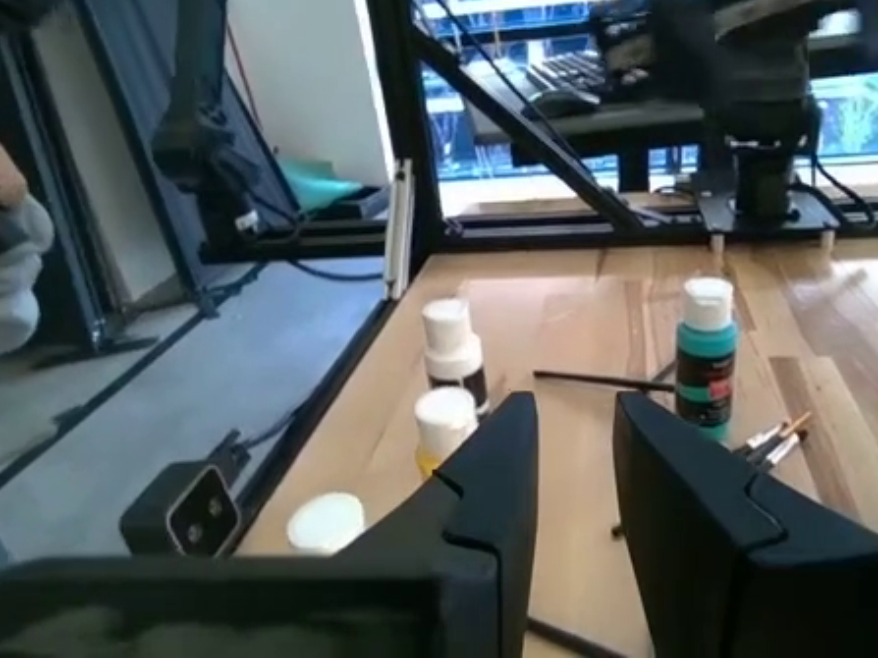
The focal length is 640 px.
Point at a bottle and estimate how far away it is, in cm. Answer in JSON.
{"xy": [710, 327], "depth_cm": 35.7}
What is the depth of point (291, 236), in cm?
75.7
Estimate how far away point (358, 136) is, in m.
3.572
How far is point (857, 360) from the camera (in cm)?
45.2
